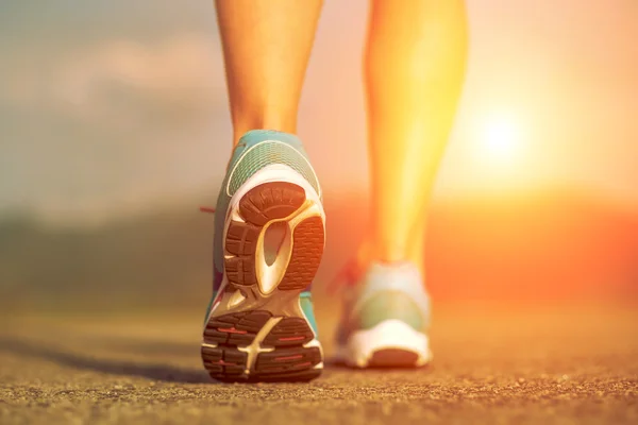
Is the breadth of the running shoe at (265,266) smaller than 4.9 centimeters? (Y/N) N
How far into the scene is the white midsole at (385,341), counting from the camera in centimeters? 113.5
